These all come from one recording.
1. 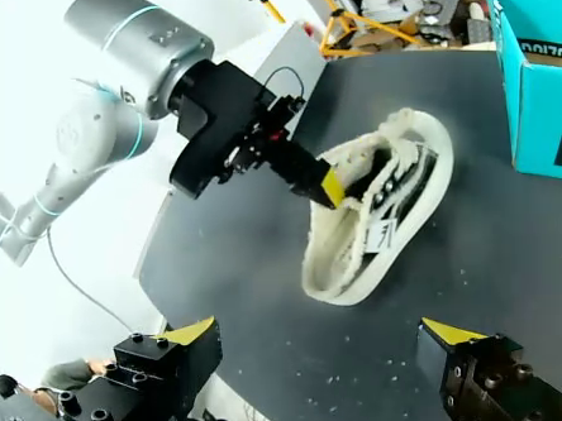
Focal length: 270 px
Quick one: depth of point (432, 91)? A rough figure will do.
About 14 in from the camera.

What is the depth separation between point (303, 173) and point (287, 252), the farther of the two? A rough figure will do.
Point (287, 252) is farther by 5 in.

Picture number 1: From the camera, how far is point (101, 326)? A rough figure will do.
Estimated at 52 in.

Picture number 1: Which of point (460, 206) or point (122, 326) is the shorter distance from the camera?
Point (460, 206).

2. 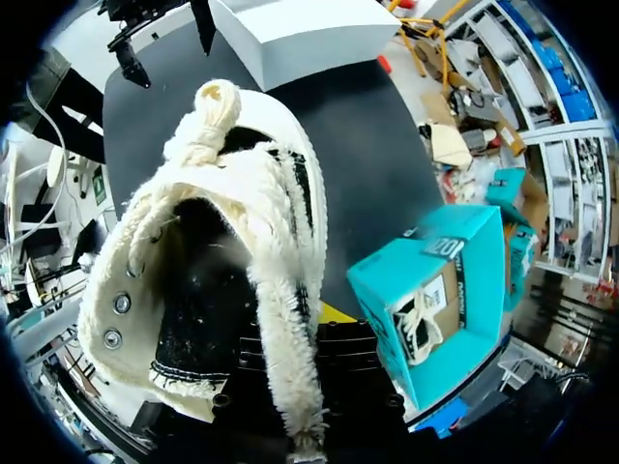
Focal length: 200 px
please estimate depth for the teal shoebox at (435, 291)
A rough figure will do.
Roughly 16 in.

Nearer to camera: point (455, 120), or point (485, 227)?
Point (485, 227) is closest.

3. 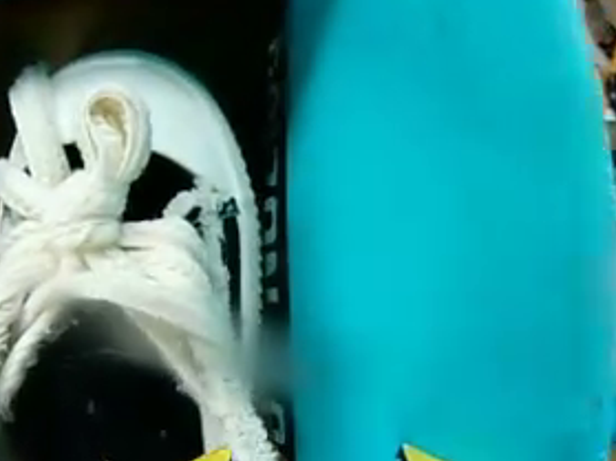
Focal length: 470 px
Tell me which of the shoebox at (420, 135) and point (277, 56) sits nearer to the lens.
Going with the shoebox at (420, 135).

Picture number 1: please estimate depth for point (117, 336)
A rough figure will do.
I'd estimate 55 in.

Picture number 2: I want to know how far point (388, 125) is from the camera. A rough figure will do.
Estimated at 14 in.

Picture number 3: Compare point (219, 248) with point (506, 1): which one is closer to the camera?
Closer: point (506, 1)

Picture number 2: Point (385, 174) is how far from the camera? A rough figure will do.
That's 15 in.

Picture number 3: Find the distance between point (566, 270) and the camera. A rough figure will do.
The depth is 3 in.

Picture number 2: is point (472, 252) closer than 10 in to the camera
No

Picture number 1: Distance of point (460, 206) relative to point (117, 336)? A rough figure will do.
Roughly 76 in.

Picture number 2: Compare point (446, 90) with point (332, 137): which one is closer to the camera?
Point (332, 137), it seems.

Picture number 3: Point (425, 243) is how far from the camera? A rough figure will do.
Approximately 4 in.

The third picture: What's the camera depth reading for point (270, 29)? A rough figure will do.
Somewhere near 8 in.

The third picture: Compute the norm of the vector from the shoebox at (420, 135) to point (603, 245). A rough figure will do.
They're about 2 in apart.

